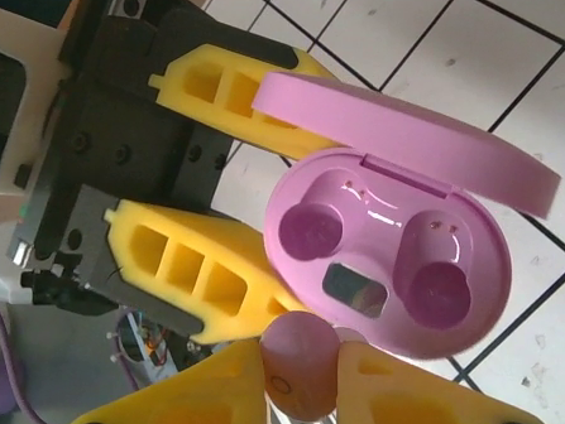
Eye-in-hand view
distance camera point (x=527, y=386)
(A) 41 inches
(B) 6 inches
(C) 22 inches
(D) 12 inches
D
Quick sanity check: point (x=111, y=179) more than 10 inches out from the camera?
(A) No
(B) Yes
A
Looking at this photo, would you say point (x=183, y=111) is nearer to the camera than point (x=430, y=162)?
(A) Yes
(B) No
B
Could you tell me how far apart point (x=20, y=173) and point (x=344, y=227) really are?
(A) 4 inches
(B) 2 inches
A
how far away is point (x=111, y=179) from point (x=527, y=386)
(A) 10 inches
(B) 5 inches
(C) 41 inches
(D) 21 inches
A
